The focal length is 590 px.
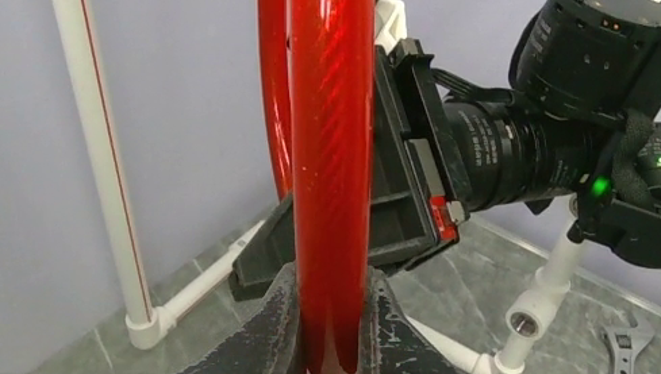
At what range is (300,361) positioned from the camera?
8.6 centimetres

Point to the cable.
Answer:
(329,84)

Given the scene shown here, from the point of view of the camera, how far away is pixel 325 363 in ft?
0.36

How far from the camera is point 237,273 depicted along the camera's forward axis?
0.24m

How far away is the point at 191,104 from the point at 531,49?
1.569ft

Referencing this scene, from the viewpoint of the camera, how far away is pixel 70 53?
44.2cm

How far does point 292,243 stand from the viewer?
0.792 feet

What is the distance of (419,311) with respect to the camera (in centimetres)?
73.3

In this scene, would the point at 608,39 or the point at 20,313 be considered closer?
the point at 608,39

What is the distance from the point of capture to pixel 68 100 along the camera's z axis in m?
0.56

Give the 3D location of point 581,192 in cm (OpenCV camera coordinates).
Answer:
(14.1, 0.3, 31.8)

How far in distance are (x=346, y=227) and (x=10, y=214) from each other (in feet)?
1.80

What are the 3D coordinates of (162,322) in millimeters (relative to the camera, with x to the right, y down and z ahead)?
(-189, 154, 669)

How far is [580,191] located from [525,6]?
485mm

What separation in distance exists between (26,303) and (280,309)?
593mm

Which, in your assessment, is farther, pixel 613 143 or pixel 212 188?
pixel 212 188

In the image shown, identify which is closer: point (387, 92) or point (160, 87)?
point (387, 92)

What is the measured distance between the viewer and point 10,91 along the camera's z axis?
1.675 feet
